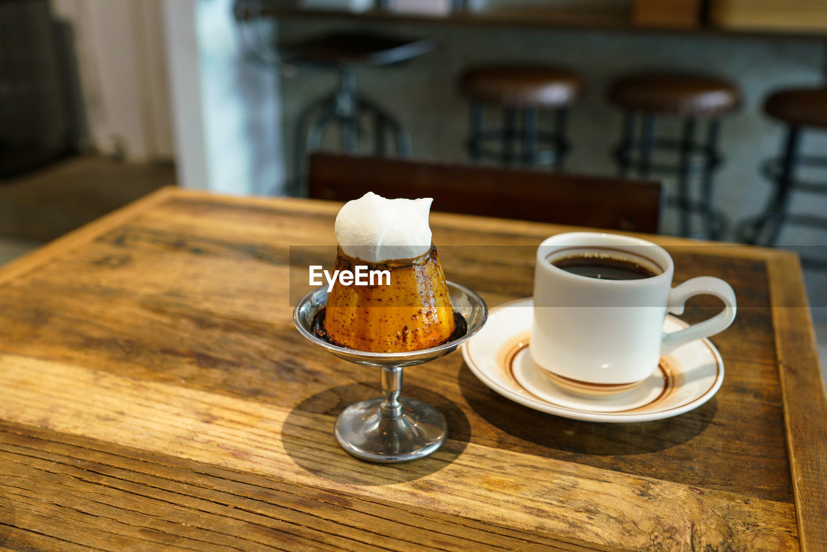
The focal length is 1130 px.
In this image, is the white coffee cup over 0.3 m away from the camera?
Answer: Yep
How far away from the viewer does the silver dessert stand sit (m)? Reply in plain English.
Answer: 0.651 m, roughly.
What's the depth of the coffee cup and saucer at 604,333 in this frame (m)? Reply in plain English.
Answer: 0.644 m from the camera.
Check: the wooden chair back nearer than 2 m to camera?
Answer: Yep
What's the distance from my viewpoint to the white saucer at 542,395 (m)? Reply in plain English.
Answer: Its depth is about 0.670 m.
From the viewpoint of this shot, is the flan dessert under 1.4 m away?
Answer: Yep
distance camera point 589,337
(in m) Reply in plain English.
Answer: Approximately 0.647 m.
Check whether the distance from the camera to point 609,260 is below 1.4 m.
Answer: Yep
